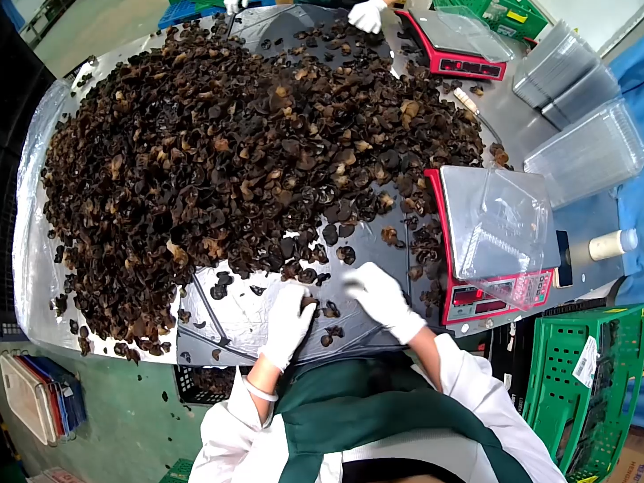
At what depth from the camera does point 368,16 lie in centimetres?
58.7

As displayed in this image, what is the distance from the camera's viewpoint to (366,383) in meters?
0.368

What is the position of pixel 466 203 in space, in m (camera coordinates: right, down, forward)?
(0.269, -0.072, 0.460)

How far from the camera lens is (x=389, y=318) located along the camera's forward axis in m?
0.427

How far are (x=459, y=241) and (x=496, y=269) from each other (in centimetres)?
9.4

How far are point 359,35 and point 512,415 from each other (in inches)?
39.29

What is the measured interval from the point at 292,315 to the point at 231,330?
0.487 ft

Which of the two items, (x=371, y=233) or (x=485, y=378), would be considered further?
(x=371, y=233)

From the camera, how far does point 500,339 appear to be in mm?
714

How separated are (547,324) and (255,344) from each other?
26.81 inches

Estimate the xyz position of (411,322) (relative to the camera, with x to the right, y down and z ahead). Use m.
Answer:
(0.144, 0.133, 0.414)

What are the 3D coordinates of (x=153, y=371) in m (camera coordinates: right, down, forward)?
(-0.988, 0.744, 1.235)

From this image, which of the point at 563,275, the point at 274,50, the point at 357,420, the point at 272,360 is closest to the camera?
the point at 357,420

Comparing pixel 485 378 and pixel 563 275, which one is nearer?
pixel 485 378

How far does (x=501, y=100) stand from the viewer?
2.437ft

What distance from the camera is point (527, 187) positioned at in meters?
0.476

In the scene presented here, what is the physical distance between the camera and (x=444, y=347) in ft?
1.238

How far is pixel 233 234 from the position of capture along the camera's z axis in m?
0.515

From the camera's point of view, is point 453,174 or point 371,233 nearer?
point 453,174

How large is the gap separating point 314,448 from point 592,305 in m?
0.967

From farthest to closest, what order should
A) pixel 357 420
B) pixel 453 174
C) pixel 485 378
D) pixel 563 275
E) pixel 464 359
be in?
pixel 563 275 → pixel 453 174 → pixel 464 359 → pixel 485 378 → pixel 357 420

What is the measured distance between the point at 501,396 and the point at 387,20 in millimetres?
1164

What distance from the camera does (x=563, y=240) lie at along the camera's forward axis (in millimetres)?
563
